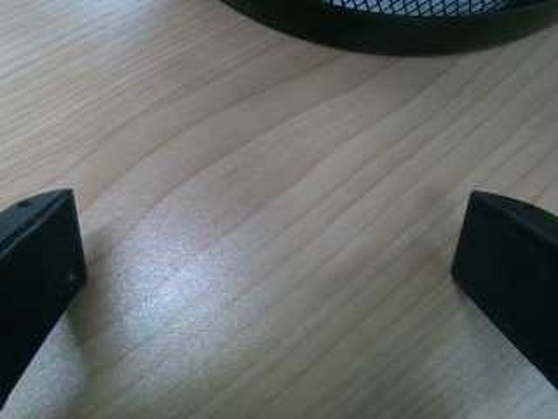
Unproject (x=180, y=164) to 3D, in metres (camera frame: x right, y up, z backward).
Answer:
(-0.030, 0.014, -0.113)

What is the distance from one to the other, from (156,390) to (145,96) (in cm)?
8.8

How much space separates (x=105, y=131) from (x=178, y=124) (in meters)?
0.023

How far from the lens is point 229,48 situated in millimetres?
130

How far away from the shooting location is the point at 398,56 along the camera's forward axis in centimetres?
13.4

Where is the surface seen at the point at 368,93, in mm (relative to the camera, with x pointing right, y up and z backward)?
(29, 38, -128)

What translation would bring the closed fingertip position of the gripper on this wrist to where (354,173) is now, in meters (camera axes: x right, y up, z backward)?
(0.023, 0.013, -0.006)

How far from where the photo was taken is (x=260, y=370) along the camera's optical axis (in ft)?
0.314

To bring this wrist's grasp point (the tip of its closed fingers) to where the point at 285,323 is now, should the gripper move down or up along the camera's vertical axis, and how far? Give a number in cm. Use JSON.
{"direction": "down", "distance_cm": 2.8}

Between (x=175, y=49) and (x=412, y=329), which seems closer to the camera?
(x=412, y=329)

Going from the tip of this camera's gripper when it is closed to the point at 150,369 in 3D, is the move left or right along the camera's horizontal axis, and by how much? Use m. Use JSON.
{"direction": "left", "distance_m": 0.032}

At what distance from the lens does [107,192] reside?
0.354ft

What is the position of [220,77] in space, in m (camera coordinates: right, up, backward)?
(-0.020, 0.044, -0.125)

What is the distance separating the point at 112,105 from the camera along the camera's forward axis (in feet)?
0.387

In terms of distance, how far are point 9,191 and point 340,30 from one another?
0.116m

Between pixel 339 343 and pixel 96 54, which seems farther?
pixel 96 54

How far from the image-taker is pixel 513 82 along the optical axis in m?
0.135

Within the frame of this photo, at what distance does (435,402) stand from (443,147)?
73mm

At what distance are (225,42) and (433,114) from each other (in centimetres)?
7.4

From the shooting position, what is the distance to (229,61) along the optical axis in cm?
12.8

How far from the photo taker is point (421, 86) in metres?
0.131

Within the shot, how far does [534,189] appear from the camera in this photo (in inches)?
4.76

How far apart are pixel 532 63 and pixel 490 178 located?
0.164 ft

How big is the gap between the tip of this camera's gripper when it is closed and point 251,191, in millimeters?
11

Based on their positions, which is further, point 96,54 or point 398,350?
point 96,54
